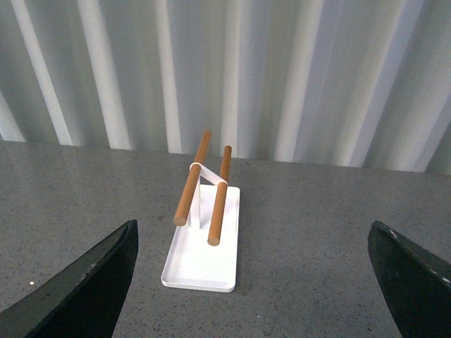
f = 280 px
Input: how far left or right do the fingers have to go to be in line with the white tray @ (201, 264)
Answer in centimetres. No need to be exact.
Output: Left 4 cm.
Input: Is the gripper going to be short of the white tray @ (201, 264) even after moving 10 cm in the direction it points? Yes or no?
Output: Yes.
